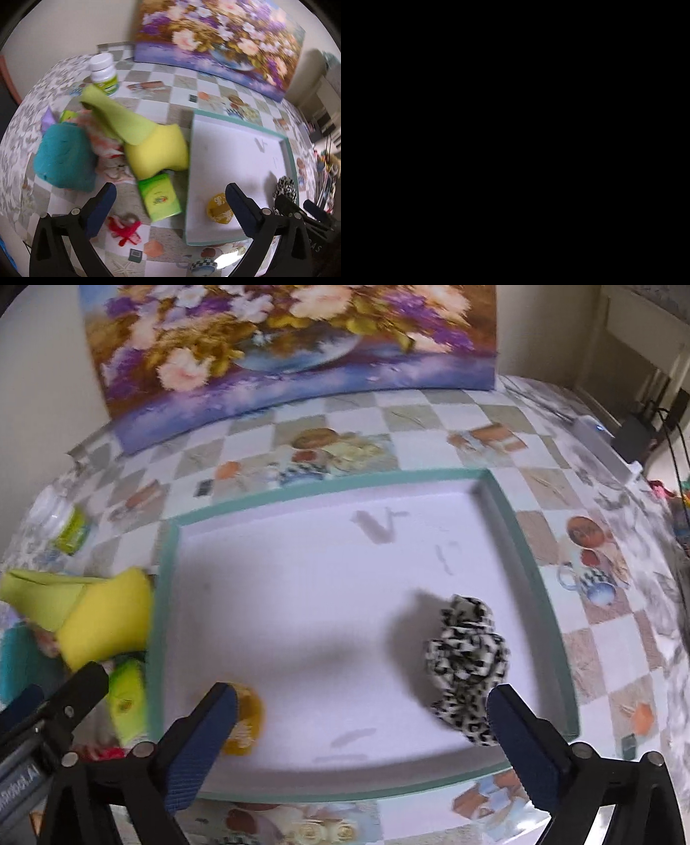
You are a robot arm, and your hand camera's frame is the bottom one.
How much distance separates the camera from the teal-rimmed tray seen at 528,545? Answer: ~203 millimeters
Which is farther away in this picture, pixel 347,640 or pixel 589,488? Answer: pixel 589,488
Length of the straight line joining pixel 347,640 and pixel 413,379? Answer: ~367 millimeters
